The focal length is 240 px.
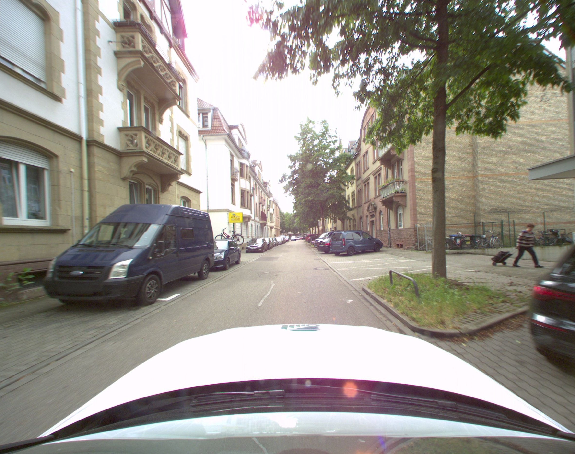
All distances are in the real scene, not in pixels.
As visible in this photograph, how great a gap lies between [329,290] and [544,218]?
63.1 ft

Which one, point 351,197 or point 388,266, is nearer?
point 388,266

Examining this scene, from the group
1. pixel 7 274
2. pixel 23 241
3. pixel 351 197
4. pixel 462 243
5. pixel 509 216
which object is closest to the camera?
pixel 7 274

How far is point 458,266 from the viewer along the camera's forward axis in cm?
901

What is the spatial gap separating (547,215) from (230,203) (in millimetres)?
25487

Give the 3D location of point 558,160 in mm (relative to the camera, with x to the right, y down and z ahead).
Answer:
(8361, -2015, 7031)

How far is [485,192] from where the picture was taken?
16.1m

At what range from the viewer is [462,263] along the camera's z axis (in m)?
9.72

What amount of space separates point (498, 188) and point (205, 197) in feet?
77.5

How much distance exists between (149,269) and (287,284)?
12.7 feet

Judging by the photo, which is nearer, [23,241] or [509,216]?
[23,241]

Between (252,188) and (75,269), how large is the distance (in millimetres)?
30435

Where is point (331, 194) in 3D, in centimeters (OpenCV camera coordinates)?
(528, -385, 2850)

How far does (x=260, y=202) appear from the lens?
42619mm

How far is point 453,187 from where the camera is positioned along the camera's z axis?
16.6 meters

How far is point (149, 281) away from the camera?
561 cm

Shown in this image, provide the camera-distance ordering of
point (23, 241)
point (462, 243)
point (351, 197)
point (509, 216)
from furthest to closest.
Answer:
point (351, 197), point (509, 216), point (462, 243), point (23, 241)

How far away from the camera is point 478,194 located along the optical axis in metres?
16.2

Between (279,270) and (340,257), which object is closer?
(279,270)

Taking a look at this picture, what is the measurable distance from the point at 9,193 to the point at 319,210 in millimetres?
33183

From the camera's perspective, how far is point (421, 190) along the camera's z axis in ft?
54.9

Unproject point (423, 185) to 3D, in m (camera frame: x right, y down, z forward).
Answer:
(9.77, -2.93, 16.69)

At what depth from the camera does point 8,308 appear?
17.6ft
